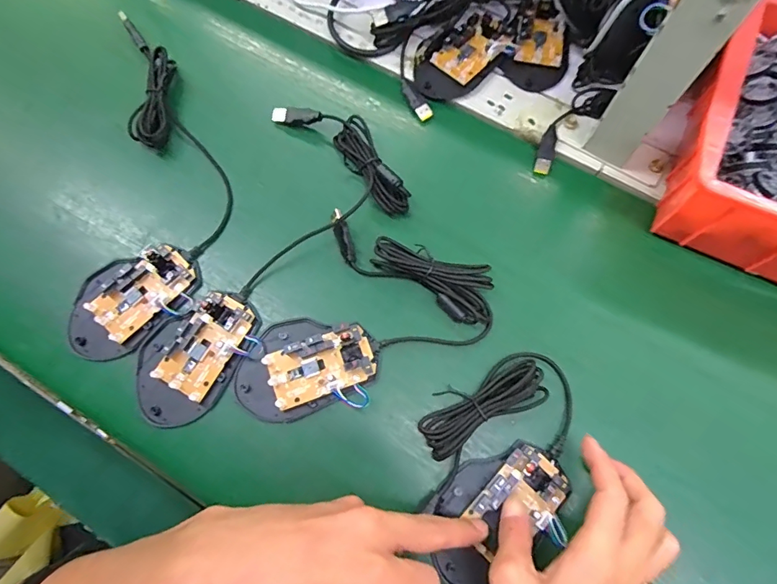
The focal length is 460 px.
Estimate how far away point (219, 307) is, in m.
0.37
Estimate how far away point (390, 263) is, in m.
0.34
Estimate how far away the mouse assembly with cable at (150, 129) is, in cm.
39.5
